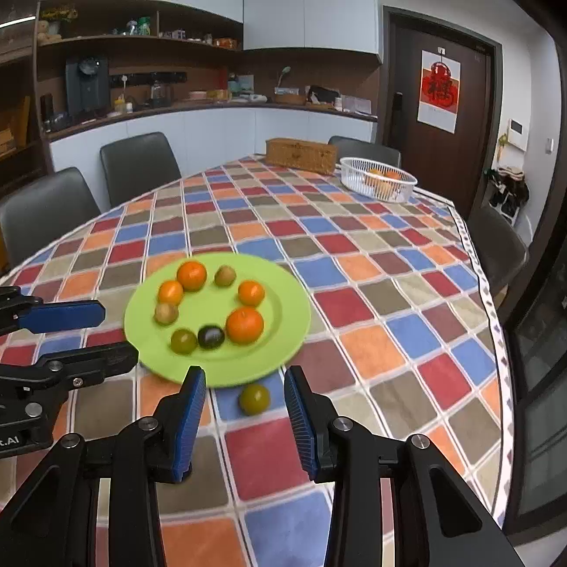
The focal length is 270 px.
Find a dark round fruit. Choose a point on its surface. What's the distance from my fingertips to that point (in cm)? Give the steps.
Where the fingertips would meet: at (247, 374), depth ~ 12.9 cm
Dark round fruit: at (210, 337), depth ~ 27.1 cm
Forward = object depth - fingertip depth = 27.1 - 12.9 = 14.2 cm
Right of the fingertips ~ -3.6 cm
Down from the fingertips ~ 0.2 cm
Total distance = sqrt(forward**2 + right**2 + down**2) = sqrt(14.2**2 + (-3.6)**2 + 0.2**2) = 14.7 cm
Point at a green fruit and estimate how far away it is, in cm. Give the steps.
Position in the image: (254, 400)
Edges: (238, 399), (270, 399)
Span in the image = 270 - 238 = 32 px
Physical span ~ 2.8 cm
Depth = focal length * physical span / span in the image = 270 * 2.8 / 32 = 23.6 cm
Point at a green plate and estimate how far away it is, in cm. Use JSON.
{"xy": [232, 365], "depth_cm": 25.6}
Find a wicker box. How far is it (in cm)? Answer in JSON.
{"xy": [297, 154], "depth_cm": 84.2}
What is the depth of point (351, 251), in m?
0.444
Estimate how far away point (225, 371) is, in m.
0.248
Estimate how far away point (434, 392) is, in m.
0.233
